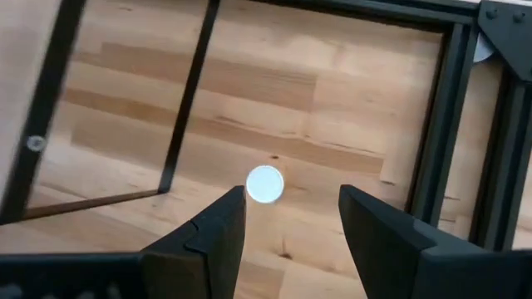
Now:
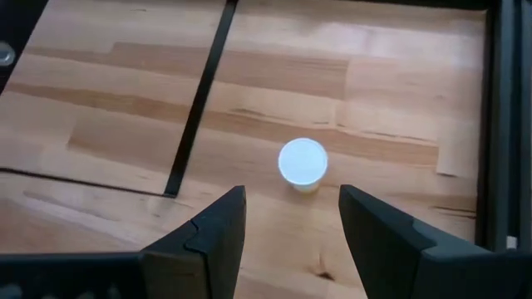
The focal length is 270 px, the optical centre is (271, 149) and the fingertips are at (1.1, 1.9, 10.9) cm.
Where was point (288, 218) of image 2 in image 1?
[259, 211]
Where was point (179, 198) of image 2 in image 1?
[171, 192]
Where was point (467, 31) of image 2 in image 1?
[424, 54]
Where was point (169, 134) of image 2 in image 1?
[159, 136]
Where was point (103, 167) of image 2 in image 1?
[104, 163]
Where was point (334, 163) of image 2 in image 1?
[298, 168]
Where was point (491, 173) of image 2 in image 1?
[418, 185]
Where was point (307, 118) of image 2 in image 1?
[277, 128]
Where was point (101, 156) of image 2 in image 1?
[102, 153]
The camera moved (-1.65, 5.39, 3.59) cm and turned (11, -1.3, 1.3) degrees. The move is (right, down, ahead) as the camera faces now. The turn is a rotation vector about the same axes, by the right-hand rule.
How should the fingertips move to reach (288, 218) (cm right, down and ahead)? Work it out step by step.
In image 1: (259, 211)
Lens distortion: small
Corrected for the turn = (259, 211) rotated by (-11, 1.3, -1.3) degrees = (267, 269)
Shift in y = 269 - 218 = 51 px
Pixels from centre = 269 - 149 = 120 px
Depth = (focal length * move down - pixels from centre * move ahead) / shift = (270 * 5.39 - 120 * 3.59) / 51 = (1455.3 - 430.8) / 51 = 1024.5 / 51 = 20.1 cm
Right of the camera = (x - centre x) * depth / focal length = (288 - 271) * 20.1 / 270 = 1.3 cm
Down from the camera = (y - centre y) * depth / focal length = (218 - 149) * 20.1 / 270 = 5.1 cm
Offset = (right, down, depth) - fingertips = (1.3, 5.1, 20.1) - (1.1, 1.9, 10.9) = (0.2, 3.2, 9.2) cm
If I closed now, would that point be between the fingertips? no
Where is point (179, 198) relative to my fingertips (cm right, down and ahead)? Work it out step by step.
In image 1: (171, 192)
Lens distortion: small
Corrected for the turn = (171, 192) rotated by (-11, 1.3, -1.3) degrees = (175, 249)
Shift in y = 249 - 198 = 51 px
Pixels from centre = 249 - 149 = 100 px
Depth = (focal length * move down - pixels from centre * move ahead) / shift = (270 * 5.39 - 100 * 3.59) / 51 = (1455.3 - 359) / 51 = 1096.3 / 51 = 21.5 cm
Right of the camera = (x - centre x) * depth / focal length = (179 - 271) * 21.5 / 270 = -7.3 cm
Down from the camera = (y - centre y) * depth / focal length = (198 - 149) * 21.5 / 270 = 3.9 cm
Offset = (right, down, depth) - fingertips = (-7.3, 3.9, 21.5) - (1.1, 1.9, 10.9) = (-8.4, 2.0, 10.6) cm
If I closed now, would that point be between the fingertips? no
